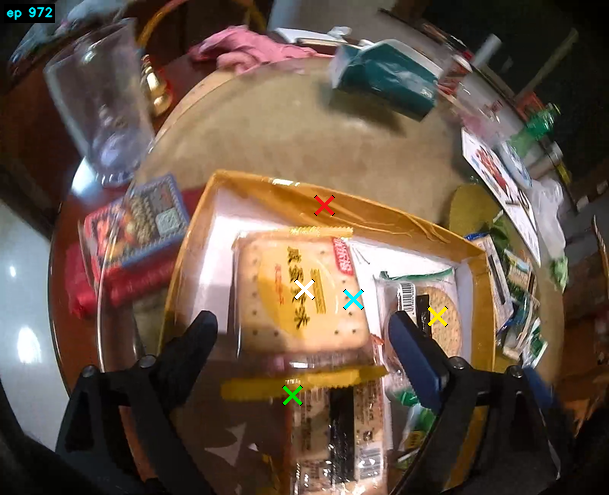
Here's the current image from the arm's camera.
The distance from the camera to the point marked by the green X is 4 inches.
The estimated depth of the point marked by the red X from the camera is 6 inches.
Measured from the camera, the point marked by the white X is 5 inches away.
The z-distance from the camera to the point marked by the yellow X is 6 inches.
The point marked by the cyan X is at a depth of 5 inches.
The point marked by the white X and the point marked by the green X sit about 2 inches from each other.
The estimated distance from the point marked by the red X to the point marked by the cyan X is 2 inches.
